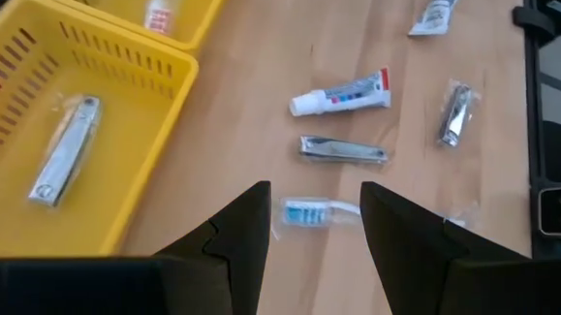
Q: For the nail clipper, what's the left/right correction for the gripper, in centimeters?
A: left: 15.8
Q: would 20 cm of forward travel leave the gripper short of the nail clipper
(yes/no)
A: No
